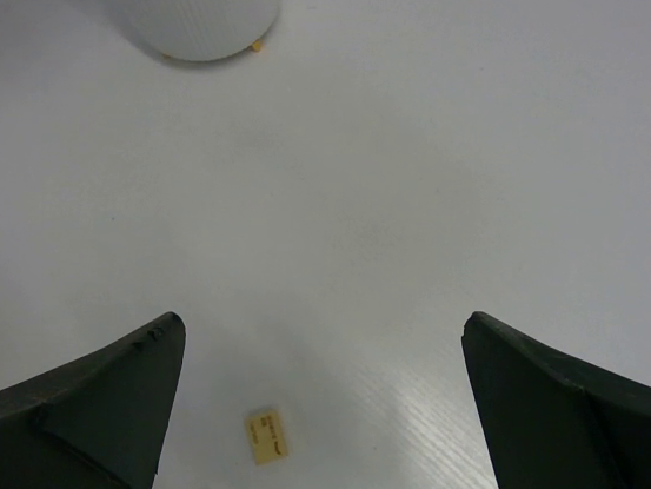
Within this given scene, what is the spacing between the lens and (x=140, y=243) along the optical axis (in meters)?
0.380

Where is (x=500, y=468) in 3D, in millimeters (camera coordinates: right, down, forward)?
(45, 57, 117)

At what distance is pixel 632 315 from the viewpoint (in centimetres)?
33.6

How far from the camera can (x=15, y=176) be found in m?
0.410

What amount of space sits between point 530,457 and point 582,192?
33.1 centimetres

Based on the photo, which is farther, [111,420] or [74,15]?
[74,15]

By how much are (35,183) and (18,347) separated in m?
0.144

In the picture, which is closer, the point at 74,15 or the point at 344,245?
the point at 344,245

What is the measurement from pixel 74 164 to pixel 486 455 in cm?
40.8

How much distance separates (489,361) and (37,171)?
0.426 m

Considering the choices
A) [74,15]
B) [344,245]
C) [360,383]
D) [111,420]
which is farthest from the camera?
[74,15]

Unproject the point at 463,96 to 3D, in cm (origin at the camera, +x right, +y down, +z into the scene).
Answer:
(12.3, -13.2, 41.2)

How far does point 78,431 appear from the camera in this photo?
0.085 meters

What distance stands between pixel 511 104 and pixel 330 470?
33.4 centimetres

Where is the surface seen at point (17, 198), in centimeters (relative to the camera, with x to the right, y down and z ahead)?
(-26.9, -4.0, 40.2)

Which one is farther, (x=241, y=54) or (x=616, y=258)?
(x=241, y=54)

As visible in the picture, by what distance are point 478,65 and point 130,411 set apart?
1.374 ft

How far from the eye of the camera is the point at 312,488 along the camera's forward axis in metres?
0.309

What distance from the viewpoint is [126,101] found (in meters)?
0.431

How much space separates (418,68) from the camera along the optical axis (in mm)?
425

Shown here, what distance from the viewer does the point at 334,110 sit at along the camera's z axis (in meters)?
0.414

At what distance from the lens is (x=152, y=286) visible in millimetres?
366

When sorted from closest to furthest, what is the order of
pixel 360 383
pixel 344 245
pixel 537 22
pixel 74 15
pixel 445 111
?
pixel 360 383
pixel 344 245
pixel 445 111
pixel 537 22
pixel 74 15
